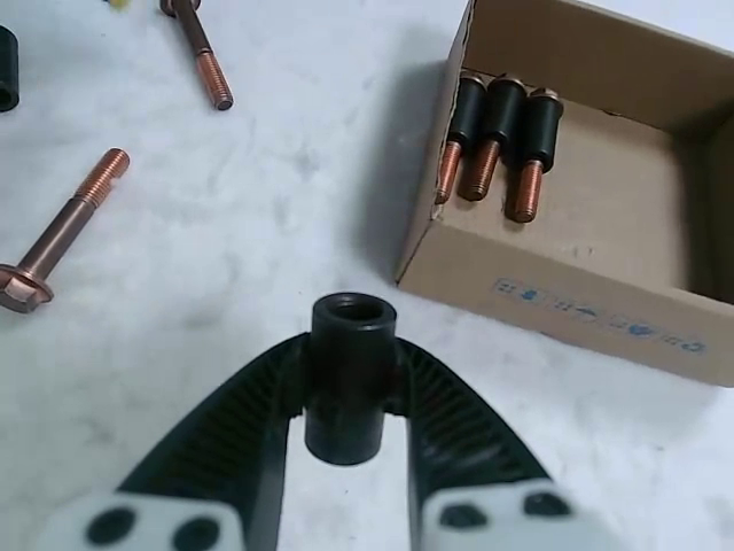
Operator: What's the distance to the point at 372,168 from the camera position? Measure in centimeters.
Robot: 24 centimeters
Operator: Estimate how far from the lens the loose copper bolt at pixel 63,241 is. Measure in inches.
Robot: 7 inches
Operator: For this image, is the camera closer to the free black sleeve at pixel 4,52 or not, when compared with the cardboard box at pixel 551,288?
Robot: nope
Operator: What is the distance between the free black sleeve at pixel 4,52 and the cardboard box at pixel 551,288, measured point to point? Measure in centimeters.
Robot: 24 centimeters
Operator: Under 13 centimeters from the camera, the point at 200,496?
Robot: yep
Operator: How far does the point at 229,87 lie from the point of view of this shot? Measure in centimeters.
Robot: 25 centimeters
